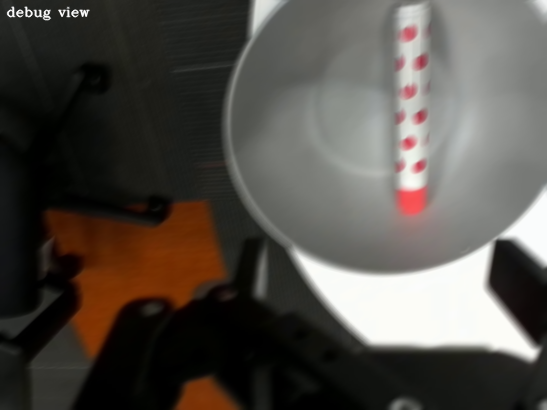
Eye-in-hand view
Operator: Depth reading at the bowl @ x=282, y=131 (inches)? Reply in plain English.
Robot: From the viewpoint of this photo, the bowl @ x=282, y=131 is 10.6 inches away.
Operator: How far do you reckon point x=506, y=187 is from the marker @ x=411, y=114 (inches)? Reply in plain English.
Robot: Taking depth into account, point x=506, y=187 and the marker @ x=411, y=114 are 2.7 inches apart.
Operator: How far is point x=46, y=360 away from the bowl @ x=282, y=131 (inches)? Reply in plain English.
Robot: In the real scene, point x=46, y=360 and the bowl @ x=282, y=131 are separated by 66.4 inches, point to point.
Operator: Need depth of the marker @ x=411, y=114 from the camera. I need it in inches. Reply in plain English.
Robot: The distance from the camera to the marker @ x=411, y=114 comes out to 9.9 inches.
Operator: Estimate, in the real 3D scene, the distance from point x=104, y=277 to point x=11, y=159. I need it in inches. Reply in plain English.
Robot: The direct distance between point x=104, y=277 and point x=11, y=159 works out to 28.8 inches.
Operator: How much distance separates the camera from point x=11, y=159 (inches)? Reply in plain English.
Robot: The z-distance from the camera to point x=11, y=159 is 26.9 inches.
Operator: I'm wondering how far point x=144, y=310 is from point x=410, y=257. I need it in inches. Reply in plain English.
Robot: In the real scene, point x=410, y=257 and point x=144, y=310 are separated by 7.4 inches, point to point.
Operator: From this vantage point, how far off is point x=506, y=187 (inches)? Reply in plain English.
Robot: Seen from the camera, point x=506, y=187 lies at a depth of 9.1 inches.
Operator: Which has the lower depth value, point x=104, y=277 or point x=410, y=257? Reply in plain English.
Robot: For point x=104, y=277 versus point x=410, y=257, closer to the camera is point x=410, y=257.
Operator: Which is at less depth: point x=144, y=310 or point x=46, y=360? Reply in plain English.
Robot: Between point x=144, y=310 and point x=46, y=360, the one closer to the camera is point x=144, y=310.
